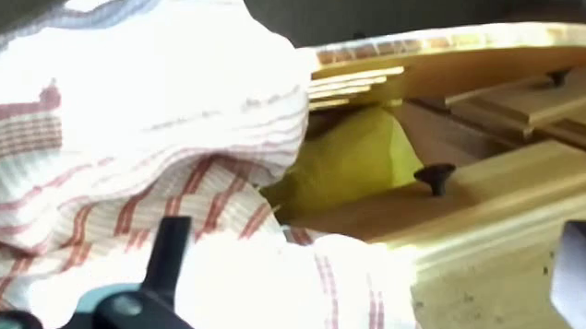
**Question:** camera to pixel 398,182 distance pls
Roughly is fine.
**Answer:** Approx. 65cm

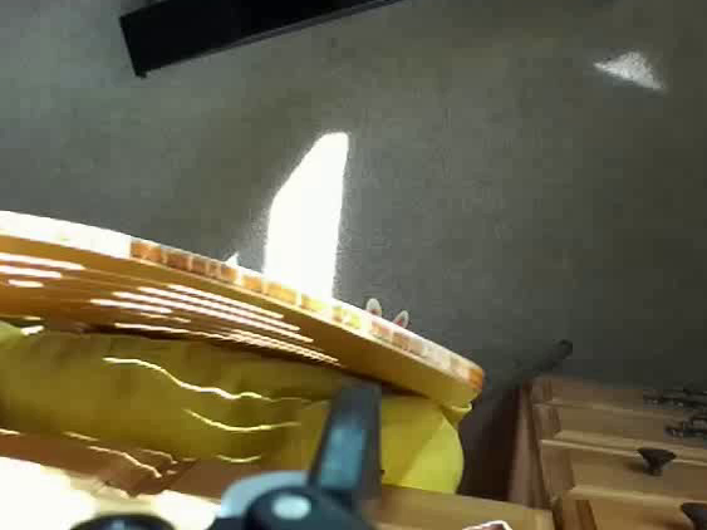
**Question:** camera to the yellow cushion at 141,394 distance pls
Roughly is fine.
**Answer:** Approx. 79cm

